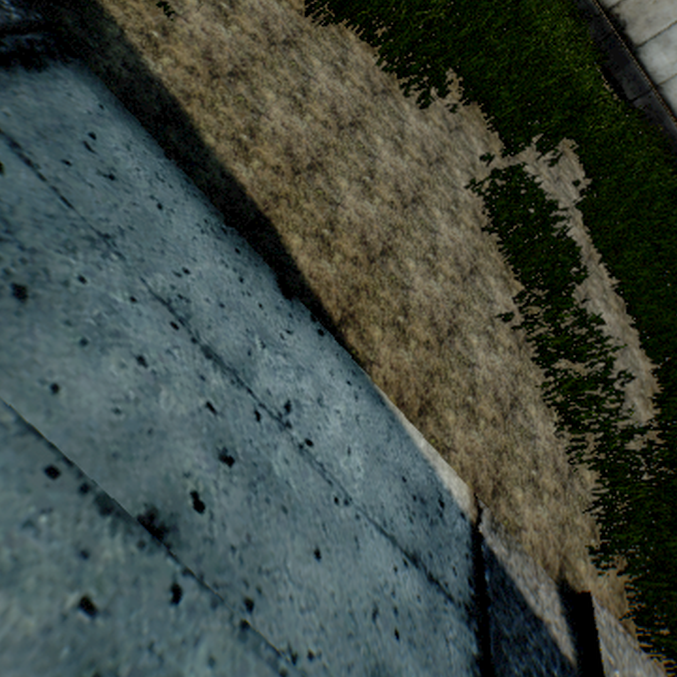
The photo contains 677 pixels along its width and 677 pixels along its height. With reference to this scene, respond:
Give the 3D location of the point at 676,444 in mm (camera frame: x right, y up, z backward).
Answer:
(4381, -1322, -7978)

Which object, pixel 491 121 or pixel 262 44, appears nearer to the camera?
pixel 262 44

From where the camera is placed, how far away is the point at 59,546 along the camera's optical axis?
89.5 inches

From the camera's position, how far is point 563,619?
5.20 metres

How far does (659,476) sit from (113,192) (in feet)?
22.9

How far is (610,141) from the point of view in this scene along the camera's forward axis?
35.3 feet

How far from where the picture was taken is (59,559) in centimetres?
226

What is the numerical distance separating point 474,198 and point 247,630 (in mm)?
5564

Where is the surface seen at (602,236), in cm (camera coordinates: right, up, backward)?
(417, 164, -921)

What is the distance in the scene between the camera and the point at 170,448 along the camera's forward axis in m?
2.78

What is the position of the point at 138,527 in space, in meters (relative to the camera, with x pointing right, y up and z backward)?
(-0.76, -0.69, -2.48)

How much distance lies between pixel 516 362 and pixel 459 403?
1265 millimetres

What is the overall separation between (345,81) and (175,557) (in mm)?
4881

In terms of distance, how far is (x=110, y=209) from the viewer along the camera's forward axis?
3.24m

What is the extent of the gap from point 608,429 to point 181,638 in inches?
228

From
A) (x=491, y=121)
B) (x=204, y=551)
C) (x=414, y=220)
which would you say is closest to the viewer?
(x=204, y=551)

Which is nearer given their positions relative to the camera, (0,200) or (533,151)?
(0,200)

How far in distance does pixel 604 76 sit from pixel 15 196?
53.5 ft

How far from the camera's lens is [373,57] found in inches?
253

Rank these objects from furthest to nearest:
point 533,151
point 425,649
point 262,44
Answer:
point 533,151, point 262,44, point 425,649

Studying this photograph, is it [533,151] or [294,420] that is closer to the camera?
[294,420]

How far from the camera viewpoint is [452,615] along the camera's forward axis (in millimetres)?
3918

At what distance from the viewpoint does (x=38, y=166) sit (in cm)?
297
